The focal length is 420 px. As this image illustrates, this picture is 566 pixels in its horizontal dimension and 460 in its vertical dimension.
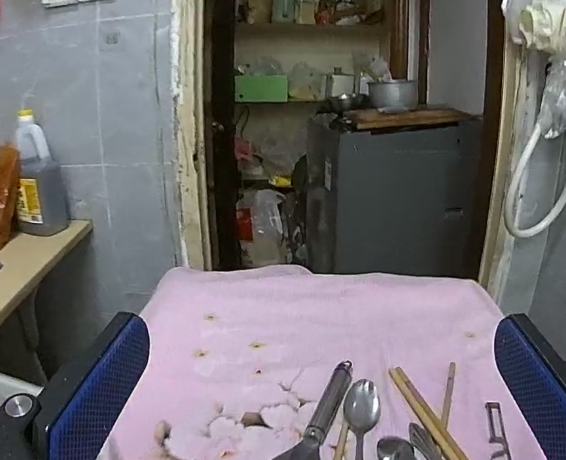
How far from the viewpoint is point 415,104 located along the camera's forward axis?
1399 millimetres

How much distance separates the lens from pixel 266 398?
396mm

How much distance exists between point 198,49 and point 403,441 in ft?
2.447

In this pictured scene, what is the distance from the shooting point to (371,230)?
4.085 feet

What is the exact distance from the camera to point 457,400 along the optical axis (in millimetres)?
374

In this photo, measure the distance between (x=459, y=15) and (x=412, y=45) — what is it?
469 millimetres

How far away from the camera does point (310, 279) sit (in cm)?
59.1

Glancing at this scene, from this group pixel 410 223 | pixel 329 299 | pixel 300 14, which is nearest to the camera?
pixel 329 299

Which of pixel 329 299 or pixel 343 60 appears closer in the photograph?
pixel 329 299

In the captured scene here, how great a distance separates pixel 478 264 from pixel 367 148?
45.1cm

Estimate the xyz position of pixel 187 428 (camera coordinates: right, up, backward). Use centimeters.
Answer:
(-9.3, -18.6, -35.6)

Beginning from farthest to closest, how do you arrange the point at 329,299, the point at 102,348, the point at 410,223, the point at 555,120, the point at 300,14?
the point at 300,14 > the point at 410,223 > the point at 555,120 > the point at 329,299 > the point at 102,348

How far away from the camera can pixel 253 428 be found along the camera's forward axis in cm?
36.0

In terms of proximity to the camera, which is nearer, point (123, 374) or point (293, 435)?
point (123, 374)

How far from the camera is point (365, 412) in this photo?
0.361 meters

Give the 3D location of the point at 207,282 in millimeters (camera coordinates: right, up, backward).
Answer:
(-105, -74, -574)

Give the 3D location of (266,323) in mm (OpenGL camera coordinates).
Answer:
(-22, -116, -508)

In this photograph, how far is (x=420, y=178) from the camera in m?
1.208

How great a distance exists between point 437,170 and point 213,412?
1051 millimetres

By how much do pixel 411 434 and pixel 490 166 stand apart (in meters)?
0.744

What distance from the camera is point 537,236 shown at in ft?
2.844

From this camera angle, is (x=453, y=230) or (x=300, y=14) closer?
(x=453, y=230)

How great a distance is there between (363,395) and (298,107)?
184.1 cm
